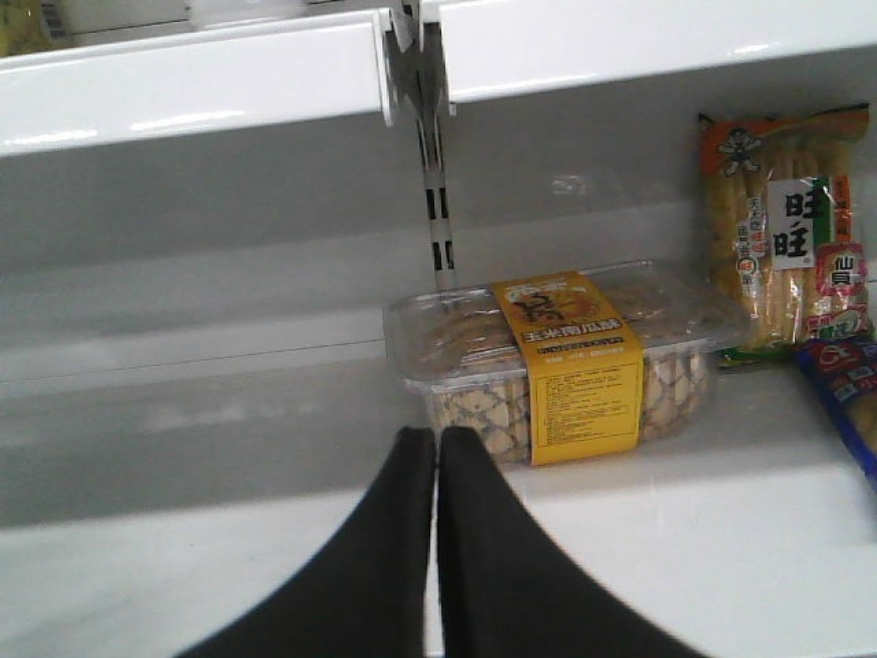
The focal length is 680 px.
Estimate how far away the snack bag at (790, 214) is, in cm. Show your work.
Physical size ≈ 17.6 cm
Endpoints: (783, 120), (800, 341)
Size in pixels = √((800 - 783)² + (341 - 120)²) = 222 px
Distance from the camera = focal length · physical size / size in pixels = 680 · 17.6 / 222 = 53.9 cm
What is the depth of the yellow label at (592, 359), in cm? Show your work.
Physical size ≈ 7.2 cm
Endpoints: (528, 374), (640, 348)
Size in pixels = √((640 - 528)² + (374 - 348)²) = 115 px
Distance from the camera = focal length · physical size / size in pixels = 680 · 7.2 / 115 = 42.6 cm
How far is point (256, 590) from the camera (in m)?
0.405
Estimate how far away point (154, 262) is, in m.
0.621
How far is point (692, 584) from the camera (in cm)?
36.7
